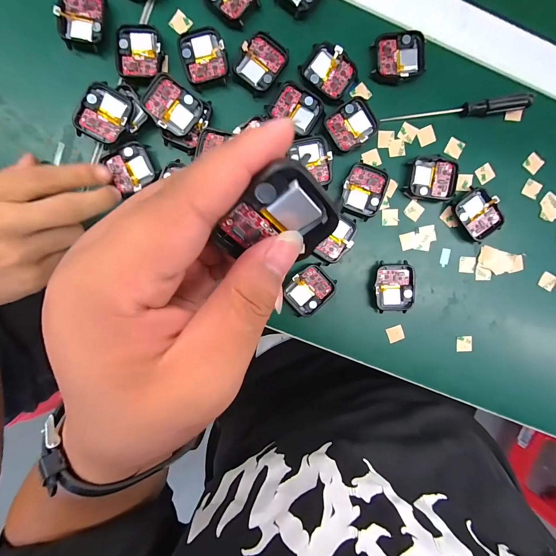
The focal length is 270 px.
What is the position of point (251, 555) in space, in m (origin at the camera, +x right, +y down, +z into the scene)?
(-0.014, 0.147, 0.145)

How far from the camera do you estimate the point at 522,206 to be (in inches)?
10.37

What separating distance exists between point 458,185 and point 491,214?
4.0 cm

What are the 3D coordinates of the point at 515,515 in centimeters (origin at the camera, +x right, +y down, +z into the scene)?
(19.6, 19.6, 22.6)

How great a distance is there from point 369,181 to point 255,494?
261mm

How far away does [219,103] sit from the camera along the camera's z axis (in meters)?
0.245

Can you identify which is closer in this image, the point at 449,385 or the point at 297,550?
the point at 297,550

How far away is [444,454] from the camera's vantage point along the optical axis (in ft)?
0.807

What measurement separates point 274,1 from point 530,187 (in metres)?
0.288

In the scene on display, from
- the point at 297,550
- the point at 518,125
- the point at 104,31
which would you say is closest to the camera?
the point at 297,550

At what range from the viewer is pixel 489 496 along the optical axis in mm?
230

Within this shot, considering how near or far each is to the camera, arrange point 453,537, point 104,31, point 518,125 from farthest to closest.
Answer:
point 518,125 → point 104,31 → point 453,537

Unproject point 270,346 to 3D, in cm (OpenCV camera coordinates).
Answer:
(-1.1, 10.4, 41.6)

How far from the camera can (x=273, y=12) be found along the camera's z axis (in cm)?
23.7

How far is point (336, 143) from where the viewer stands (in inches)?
9.60

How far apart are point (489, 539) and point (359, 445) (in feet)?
0.350

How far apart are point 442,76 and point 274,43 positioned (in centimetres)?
15.2

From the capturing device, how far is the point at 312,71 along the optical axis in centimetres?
23.9

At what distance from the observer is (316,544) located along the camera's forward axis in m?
0.150

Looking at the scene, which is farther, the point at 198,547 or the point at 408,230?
the point at 408,230

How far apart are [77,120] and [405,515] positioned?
1.251 ft

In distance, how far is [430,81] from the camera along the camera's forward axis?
24.6cm

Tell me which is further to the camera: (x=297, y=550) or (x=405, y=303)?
(x=405, y=303)
